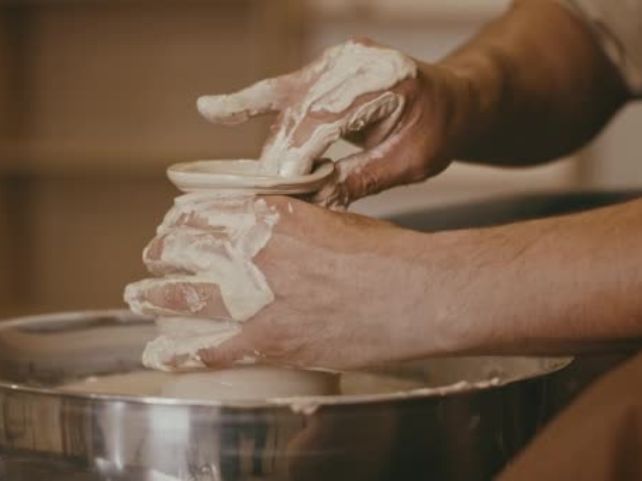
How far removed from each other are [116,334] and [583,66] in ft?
1.91

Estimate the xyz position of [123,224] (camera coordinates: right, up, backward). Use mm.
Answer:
(-577, 47, -3248)

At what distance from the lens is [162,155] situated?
116 inches

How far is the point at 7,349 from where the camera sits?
0.91 metres

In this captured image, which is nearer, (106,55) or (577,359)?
(577,359)

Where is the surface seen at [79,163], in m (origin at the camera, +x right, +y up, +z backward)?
(-0.65, 0.21, -2.99)

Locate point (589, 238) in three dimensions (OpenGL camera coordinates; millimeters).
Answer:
(159, 1, -670)

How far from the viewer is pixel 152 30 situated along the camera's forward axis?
316cm

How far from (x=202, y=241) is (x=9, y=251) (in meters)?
2.53

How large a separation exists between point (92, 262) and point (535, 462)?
111 inches

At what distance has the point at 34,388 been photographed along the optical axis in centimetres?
68

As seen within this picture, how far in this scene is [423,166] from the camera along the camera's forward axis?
899mm

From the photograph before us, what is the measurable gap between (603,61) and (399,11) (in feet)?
5.51

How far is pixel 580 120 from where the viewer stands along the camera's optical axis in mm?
1240

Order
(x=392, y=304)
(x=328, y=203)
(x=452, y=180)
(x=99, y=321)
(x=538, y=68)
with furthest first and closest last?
(x=452, y=180)
(x=538, y=68)
(x=99, y=321)
(x=328, y=203)
(x=392, y=304)

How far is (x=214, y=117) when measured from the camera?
86cm

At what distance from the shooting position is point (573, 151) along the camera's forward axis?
1.30 m

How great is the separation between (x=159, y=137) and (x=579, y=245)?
2628 mm

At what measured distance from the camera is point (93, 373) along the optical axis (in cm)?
97

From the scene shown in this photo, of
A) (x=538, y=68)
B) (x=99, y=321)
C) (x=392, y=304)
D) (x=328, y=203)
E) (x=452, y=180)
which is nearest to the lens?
(x=392, y=304)

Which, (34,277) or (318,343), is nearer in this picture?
(318,343)

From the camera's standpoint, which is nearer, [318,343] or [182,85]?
[318,343]

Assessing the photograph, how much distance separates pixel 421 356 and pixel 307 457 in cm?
10
